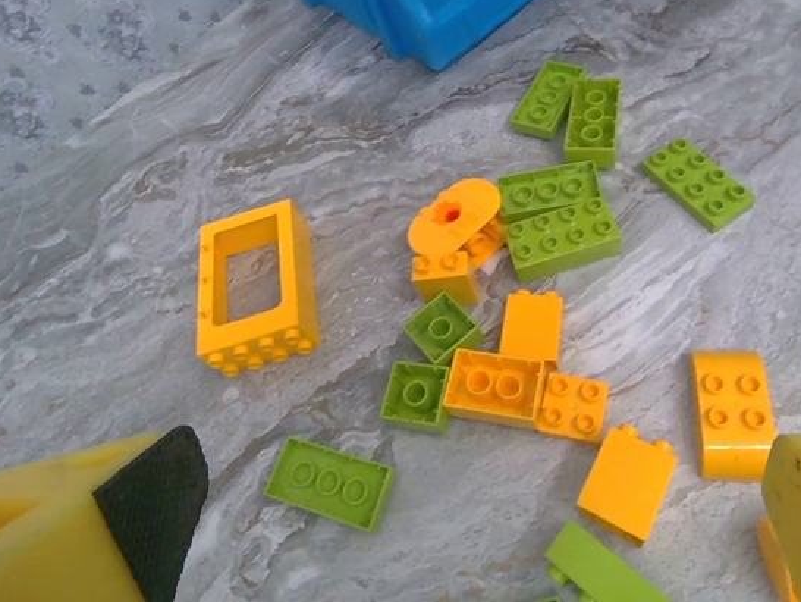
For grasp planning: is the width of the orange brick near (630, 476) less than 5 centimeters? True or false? true
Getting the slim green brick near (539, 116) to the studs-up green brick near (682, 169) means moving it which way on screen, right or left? right
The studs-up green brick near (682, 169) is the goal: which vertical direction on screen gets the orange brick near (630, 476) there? up
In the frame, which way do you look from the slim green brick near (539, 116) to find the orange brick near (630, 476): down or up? down
